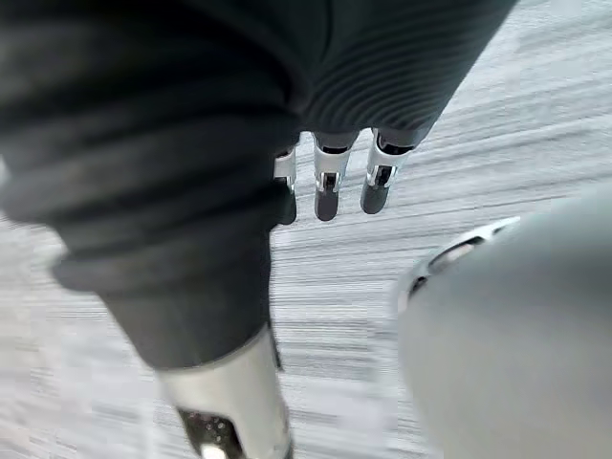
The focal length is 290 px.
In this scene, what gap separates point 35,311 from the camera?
949 millimetres

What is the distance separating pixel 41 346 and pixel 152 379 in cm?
49.0

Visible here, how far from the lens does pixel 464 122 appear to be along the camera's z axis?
46.4 centimetres

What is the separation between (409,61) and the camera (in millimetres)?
73

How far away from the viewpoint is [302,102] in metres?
0.068

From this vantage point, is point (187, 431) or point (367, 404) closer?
point (187, 431)

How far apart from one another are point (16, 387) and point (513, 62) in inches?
65.02

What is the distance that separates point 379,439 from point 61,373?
96.8 centimetres

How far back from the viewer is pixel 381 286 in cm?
52.3

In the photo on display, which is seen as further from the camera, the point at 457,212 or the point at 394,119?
the point at 457,212

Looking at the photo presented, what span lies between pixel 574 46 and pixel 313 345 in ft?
2.085

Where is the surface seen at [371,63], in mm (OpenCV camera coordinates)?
(18, -44, 71)

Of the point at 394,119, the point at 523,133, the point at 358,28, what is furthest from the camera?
the point at 523,133

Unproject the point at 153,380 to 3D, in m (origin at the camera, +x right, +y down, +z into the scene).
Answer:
(-0.381, 0.364, 0.764)

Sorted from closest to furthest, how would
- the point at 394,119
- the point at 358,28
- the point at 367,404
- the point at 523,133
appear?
the point at 358,28
the point at 394,119
the point at 523,133
the point at 367,404

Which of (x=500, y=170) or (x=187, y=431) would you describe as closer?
(x=187, y=431)

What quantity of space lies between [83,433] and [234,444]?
116.5cm

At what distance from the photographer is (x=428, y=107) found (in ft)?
0.331

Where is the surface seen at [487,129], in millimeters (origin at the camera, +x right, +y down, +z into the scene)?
(292, -173, 452)

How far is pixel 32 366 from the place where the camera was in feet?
3.180

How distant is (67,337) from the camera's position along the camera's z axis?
89.0 centimetres

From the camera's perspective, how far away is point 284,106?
61mm

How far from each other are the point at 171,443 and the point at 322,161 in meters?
0.885
